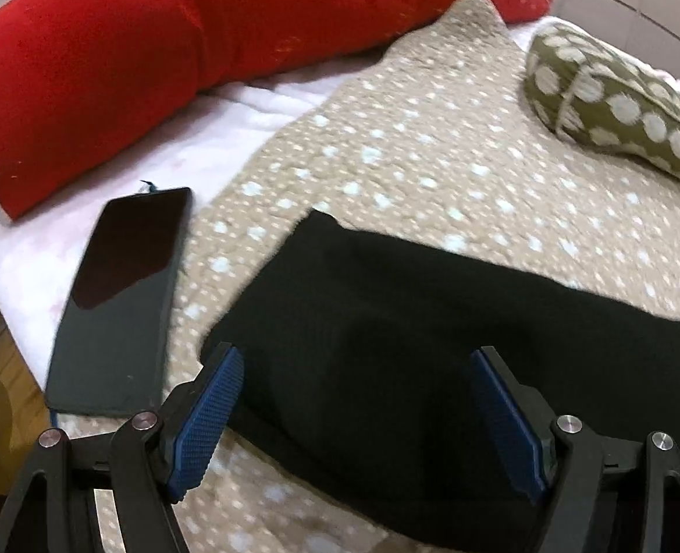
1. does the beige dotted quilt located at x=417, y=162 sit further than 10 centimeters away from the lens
Yes.
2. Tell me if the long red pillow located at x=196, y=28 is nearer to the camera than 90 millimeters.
No.
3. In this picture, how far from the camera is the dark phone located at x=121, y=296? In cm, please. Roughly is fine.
The depth is 17 centimeters.
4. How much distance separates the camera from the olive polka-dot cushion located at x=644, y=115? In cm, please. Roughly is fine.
Approximately 25 centimeters.
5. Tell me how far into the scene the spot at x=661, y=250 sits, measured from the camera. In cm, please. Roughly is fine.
Somewhere near 23 centimeters.
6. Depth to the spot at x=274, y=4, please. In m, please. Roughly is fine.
The depth is 0.26 meters.
